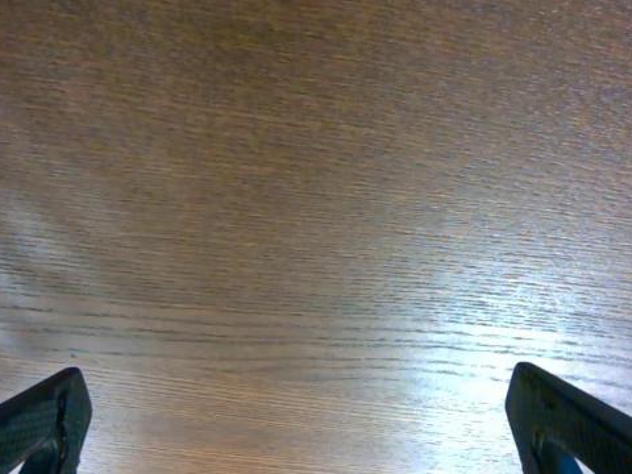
**From where this photo was taken, how far away is point x=395, y=190 in inches? Use a full sentence.**
Relative to the camera, point x=395, y=190 sits at a depth of 6.4in.

**3in — is point x=120, y=323 closer than that to the camera?**
no

**Tell me how far it is between point x=497, y=241 and point x=395, y=190. (Unit: inches) Use a full sentence.**
The vector from point x=497, y=241 to point x=395, y=190 has a length of 1.9in.

**Depth reading at point x=153, y=329 in inches? Use a full sentence.**
Measured from the camera, point x=153, y=329 is 7.3in away.

